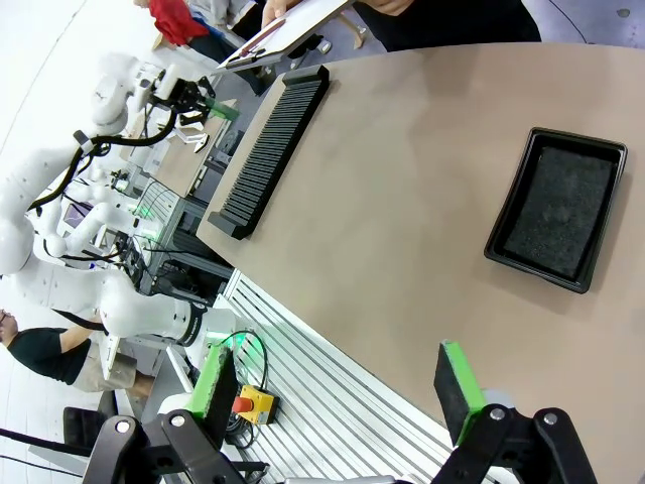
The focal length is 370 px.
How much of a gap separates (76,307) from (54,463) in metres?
2.195

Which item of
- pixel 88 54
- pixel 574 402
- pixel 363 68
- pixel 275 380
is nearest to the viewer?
pixel 574 402

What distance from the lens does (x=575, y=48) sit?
0.406 meters

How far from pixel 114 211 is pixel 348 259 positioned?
161.4 cm

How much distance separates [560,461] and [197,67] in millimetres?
4855

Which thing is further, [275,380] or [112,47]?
[112,47]

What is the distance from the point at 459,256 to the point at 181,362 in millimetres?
980

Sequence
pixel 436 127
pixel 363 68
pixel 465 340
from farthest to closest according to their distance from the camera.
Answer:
pixel 363 68, pixel 436 127, pixel 465 340

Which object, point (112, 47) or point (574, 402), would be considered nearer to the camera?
point (574, 402)

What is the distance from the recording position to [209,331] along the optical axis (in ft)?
3.134

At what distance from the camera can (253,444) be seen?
818 millimetres

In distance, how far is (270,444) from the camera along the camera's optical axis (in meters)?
0.779

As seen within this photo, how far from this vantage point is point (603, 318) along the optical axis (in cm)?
30.3

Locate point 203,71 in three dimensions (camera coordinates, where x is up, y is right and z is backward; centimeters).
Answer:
(224.7, -152.0, -405.8)

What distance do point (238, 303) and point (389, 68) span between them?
77.9cm

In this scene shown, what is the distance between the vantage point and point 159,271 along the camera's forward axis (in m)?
1.885

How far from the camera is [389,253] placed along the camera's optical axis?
1.800ft

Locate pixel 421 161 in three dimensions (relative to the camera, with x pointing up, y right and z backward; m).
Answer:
(0.141, 0.160, -0.565)

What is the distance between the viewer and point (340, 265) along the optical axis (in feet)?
2.024

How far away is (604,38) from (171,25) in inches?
112.66

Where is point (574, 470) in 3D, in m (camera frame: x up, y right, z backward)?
(-0.057, 0.064, -0.064)

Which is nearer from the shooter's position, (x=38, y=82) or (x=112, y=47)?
(x=38, y=82)

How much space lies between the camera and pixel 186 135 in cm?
207.7
